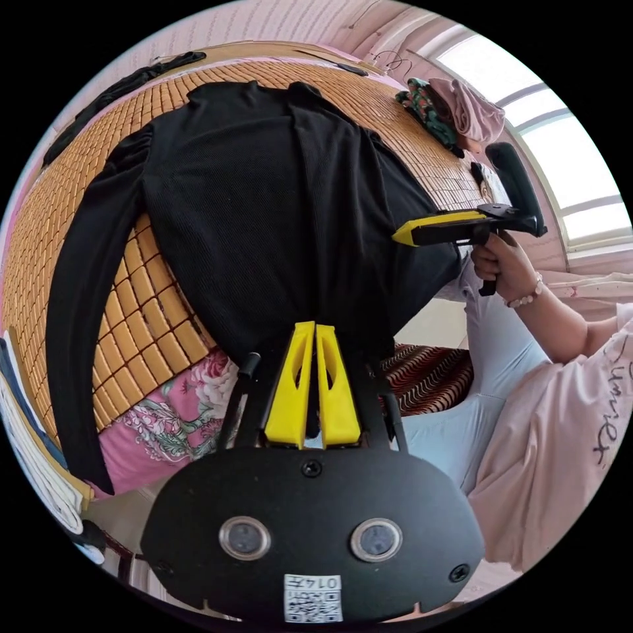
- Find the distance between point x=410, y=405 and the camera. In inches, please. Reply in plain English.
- 13.8 inches.
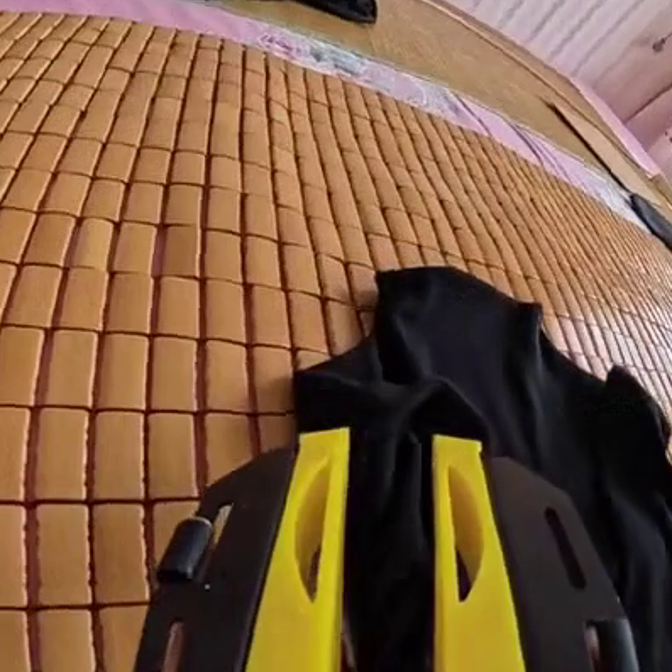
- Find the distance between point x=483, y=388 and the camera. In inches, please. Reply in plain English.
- 13.6 inches.
